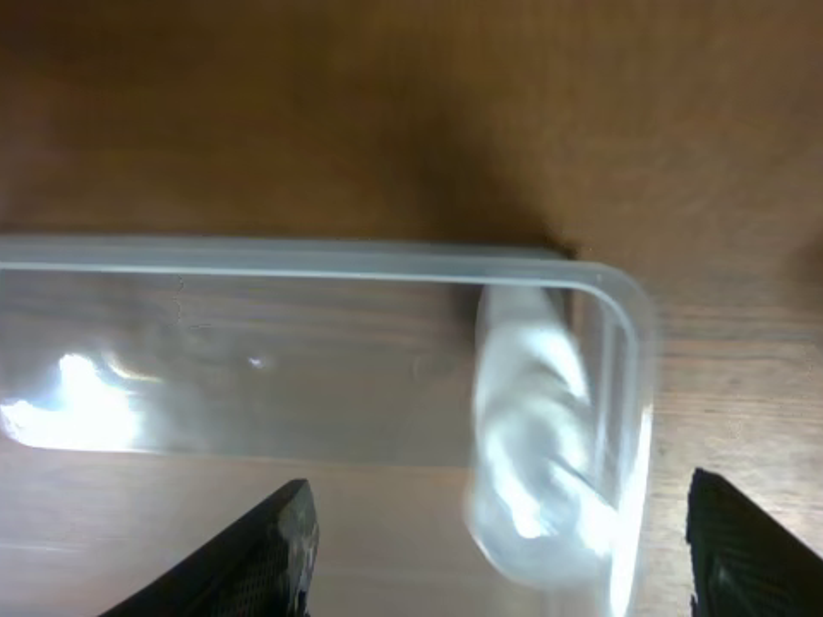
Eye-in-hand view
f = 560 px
Question: Tell me whether the white bottle @ [527, 427] is left or right of the end effector. Answer in JSON.
Answer: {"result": "right"}

Question: Tell me whether the jaws would still fall short of the white bottle @ [527, 427] once pushed 0.027 meters along their axis. Answer in JSON.
Answer: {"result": true}

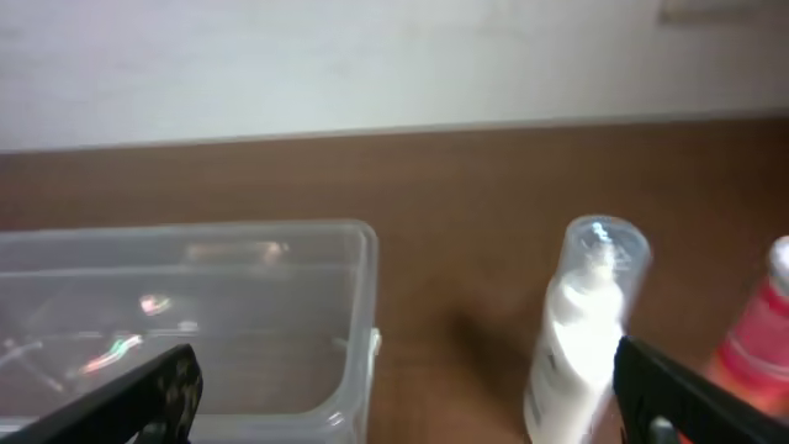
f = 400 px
Question: Tell me whether the orange bottle @ [753, 339] is left or right of the end effector. Answer in JSON.
Answer: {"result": "right"}

Question: Tell me whether the jaws would still fall short of the orange bottle @ [753, 339] once pushed 0.036 meters along their axis. Answer in JSON.
Answer: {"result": true}

